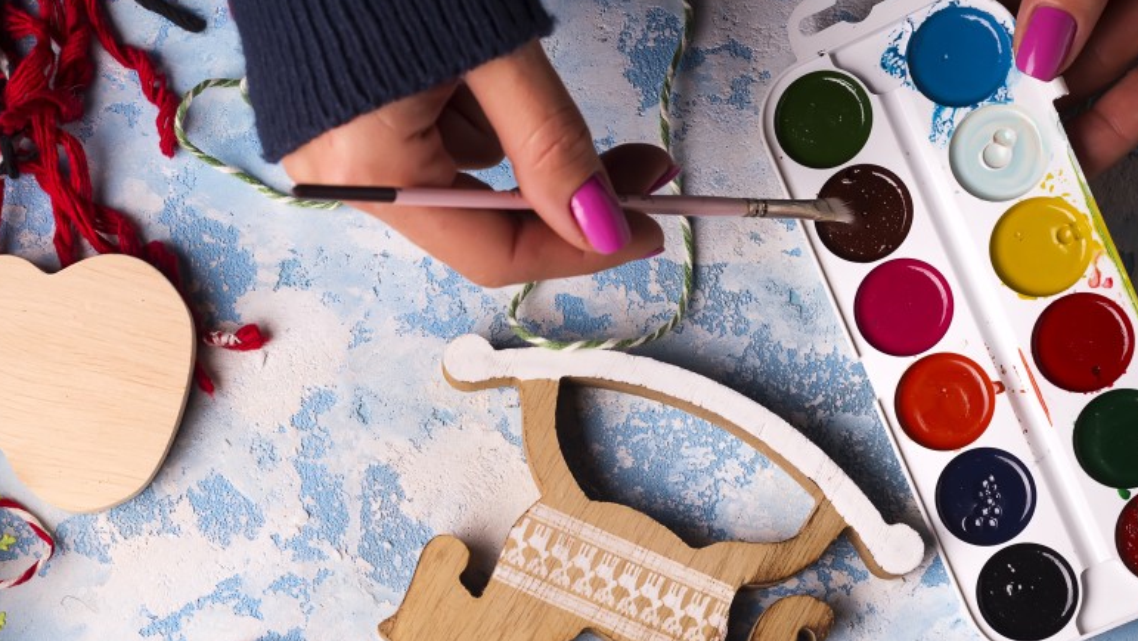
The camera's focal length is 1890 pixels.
Question: Estimate the actual length of the flat paintbrush at (625, 200).
Answer: ~0.146m

